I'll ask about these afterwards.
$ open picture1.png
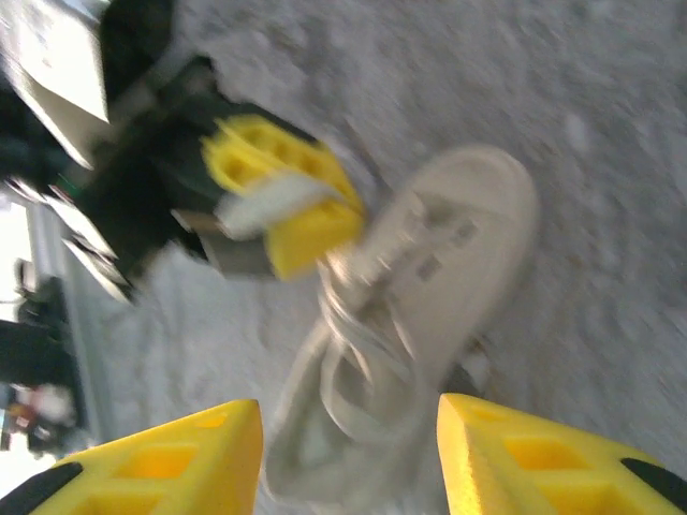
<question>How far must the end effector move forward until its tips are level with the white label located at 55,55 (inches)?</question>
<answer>about 2.6 inches</answer>
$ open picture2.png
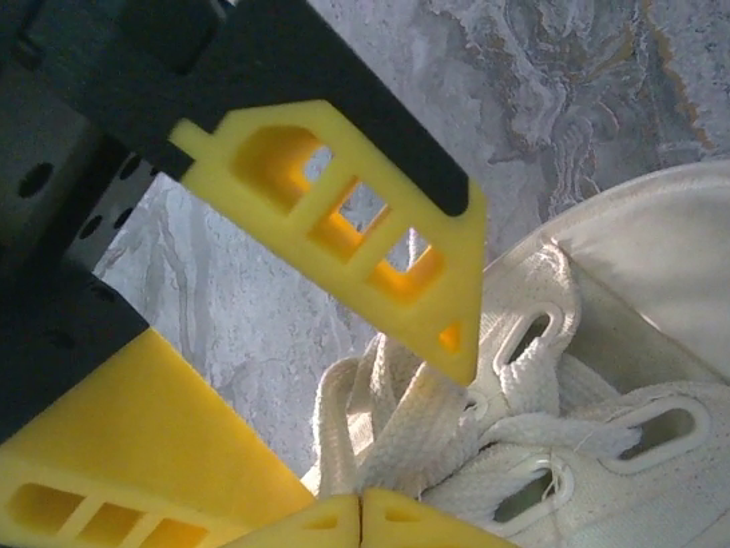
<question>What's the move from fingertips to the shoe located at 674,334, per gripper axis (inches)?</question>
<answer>2.8 inches right, 0.8 inches up, 1.4 inches forward</answer>
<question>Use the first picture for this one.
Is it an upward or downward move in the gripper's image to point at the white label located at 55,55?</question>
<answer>up</answer>
